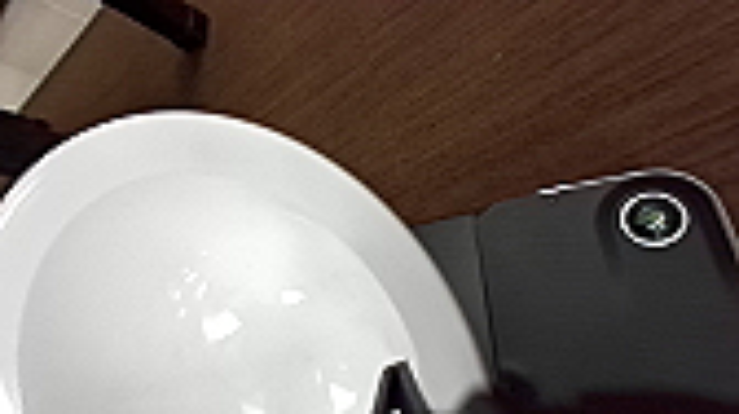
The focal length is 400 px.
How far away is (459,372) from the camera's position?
0.481 ft

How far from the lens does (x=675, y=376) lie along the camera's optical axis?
0.354 metres

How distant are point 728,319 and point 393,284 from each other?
14.11 inches

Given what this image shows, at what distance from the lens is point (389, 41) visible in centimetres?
87.3

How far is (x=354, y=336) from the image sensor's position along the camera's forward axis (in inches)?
6.66

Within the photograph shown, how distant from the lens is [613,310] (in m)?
0.387

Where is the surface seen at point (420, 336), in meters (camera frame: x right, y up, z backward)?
(0.020, -0.050, -0.153)

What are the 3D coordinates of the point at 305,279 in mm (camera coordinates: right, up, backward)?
(-28, -32, -175)

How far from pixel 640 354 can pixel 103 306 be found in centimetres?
42.8

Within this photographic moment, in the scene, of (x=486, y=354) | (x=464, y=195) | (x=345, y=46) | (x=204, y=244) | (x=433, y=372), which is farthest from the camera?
(x=345, y=46)

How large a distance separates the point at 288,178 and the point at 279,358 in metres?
0.078

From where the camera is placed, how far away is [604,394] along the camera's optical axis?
37.8cm

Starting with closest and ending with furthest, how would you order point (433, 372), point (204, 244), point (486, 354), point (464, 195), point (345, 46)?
point (433, 372) < point (204, 244) < point (486, 354) < point (464, 195) < point (345, 46)

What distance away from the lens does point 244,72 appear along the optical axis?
102.3cm

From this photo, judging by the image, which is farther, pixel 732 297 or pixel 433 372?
pixel 732 297

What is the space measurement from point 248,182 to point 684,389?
412 mm

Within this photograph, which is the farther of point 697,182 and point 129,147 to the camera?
point 697,182

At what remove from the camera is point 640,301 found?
1.235 feet

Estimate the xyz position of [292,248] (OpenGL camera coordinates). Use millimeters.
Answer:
(-34, -19, -176)

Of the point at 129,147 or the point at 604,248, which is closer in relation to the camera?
the point at 129,147

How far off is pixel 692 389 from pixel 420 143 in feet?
1.897

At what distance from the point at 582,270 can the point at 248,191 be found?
368mm

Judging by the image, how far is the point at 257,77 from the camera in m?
1.003
